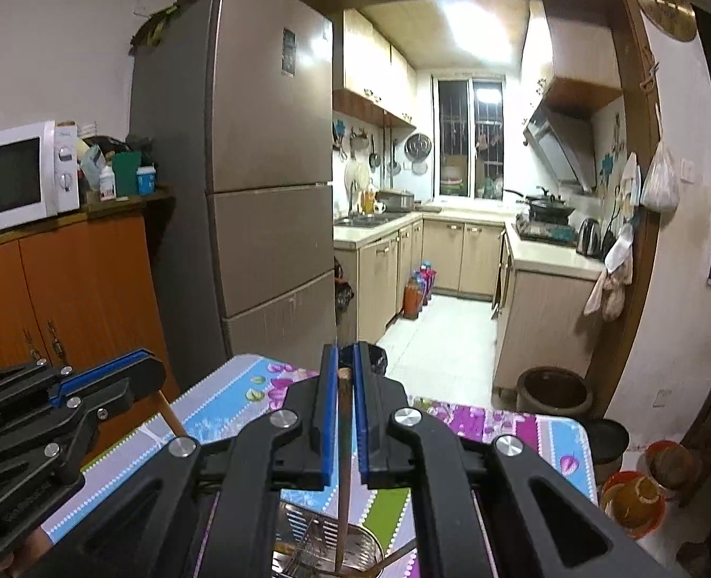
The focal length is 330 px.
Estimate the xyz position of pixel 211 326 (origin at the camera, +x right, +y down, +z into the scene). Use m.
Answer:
(-0.435, 0.117, 0.918)

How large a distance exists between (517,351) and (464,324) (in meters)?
1.03

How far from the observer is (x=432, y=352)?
2.16 metres

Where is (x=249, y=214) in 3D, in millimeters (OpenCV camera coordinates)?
(-297, -210, 869)

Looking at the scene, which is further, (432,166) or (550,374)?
(432,166)

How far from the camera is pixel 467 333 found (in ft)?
7.89

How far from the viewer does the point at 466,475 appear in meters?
0.06

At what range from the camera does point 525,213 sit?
2.14 meters

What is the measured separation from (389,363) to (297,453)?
202.5cm

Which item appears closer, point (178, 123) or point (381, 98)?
point (178, 123)

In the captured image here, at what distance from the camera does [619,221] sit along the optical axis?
43.35 inches

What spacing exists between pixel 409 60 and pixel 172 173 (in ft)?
9.11

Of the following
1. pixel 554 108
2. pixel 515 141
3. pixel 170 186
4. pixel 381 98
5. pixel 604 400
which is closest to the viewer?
pixel 170 186

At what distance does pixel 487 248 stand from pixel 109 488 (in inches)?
116.40

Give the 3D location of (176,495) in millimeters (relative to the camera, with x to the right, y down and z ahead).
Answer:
(-35, 42, 49)

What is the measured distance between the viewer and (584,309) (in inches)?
47.34

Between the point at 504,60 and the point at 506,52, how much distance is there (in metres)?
0.21

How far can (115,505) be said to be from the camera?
0.135 feet

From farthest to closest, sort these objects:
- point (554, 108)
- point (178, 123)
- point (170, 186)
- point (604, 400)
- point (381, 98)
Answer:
point (381, 98) → point (554, 108) → point (604, 400) → point (170, 186) → point (178, 123)

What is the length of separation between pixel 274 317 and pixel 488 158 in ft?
9.73

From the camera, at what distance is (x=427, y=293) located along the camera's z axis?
9.438 feet

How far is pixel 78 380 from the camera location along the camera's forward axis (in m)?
0.10
